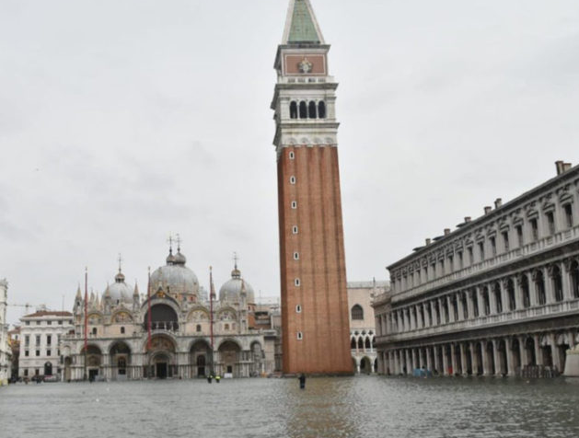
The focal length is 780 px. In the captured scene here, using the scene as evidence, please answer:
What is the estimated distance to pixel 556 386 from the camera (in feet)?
102

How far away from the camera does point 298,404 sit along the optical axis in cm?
2701

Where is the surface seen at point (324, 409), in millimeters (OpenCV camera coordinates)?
(1063, 5797, 23449)

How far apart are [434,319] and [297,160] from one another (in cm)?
2407

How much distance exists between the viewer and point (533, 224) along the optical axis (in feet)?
145

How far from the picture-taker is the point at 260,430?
56.5 ft

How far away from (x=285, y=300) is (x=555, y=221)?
36392mm

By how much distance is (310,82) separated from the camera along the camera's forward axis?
79.2 metres

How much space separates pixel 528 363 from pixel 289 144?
1529 inches

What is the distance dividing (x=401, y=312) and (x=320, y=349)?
8.86 metres

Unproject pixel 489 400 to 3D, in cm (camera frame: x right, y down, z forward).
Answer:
(622, 566, 2412)

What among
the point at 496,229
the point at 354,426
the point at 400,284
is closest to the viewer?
the point at 354,426

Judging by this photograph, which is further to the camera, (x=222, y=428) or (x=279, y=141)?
(x=279, y=141)

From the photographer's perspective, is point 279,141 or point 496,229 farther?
point 279,141

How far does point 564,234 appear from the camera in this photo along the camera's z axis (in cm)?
4034

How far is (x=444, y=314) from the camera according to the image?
57.8 metres

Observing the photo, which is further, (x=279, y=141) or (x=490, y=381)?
(x=279, y=141)

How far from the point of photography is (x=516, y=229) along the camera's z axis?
4599cm

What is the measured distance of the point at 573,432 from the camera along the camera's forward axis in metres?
13.9

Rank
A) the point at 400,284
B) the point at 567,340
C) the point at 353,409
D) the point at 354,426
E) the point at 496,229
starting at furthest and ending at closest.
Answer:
the point at 400,284
the point at 496,229
the point at 567,340
the point at 353,409
the point at 354,426

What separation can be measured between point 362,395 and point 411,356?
35467 millimetres

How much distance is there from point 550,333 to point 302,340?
111ft

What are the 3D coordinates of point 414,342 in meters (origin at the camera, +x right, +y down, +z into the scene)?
(10.39, 10.28, 64.38)
